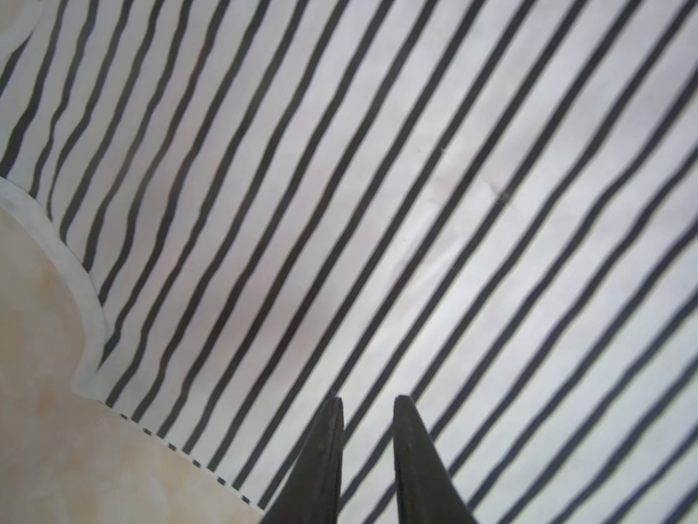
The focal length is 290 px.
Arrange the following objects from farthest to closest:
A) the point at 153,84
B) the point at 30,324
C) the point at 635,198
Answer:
the point at 30,324
the point at 153,84
the point at 635,198

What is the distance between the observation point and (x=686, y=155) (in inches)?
4.65

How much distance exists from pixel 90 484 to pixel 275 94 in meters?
0.27

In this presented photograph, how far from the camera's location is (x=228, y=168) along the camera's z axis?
0.535 feet

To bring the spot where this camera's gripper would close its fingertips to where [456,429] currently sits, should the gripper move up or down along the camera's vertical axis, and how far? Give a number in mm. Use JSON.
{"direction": "down", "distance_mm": 35}

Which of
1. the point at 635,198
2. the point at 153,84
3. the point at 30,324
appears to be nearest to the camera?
the point at 635,198

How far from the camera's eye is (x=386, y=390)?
0.527 feet

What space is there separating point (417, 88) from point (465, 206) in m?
0.06

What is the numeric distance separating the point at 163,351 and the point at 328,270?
11.6 centimetres

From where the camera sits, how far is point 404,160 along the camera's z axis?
14.3 centimetres

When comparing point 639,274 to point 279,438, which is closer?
point 639,274

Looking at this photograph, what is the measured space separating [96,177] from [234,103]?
0.323ft

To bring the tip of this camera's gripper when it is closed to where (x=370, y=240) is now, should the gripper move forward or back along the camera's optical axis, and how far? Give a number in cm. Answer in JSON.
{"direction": "forward", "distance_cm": 5.6}

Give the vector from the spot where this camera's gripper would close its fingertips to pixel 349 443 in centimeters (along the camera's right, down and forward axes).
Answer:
(-0.3, 4.8, 7.3)

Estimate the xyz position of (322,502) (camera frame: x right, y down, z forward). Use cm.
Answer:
(-0.5, 4.6, 6.2)

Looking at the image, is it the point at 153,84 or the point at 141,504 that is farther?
the point at 141,504

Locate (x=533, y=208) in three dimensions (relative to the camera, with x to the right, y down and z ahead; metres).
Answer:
(0.087, -0.024, 0.133)

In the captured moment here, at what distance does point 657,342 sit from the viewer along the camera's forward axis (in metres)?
0.13

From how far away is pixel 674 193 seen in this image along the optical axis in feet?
0.40

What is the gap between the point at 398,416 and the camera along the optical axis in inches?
3.31

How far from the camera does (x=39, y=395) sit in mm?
212

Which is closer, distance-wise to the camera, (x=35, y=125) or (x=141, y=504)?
(x=35, y=125)

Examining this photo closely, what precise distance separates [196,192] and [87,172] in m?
0.07

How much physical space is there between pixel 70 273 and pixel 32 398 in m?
0.09

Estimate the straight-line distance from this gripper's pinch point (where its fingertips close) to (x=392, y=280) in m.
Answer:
0.07

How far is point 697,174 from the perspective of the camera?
11.8cm

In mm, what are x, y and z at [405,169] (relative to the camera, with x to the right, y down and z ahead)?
(29, -43, 143)
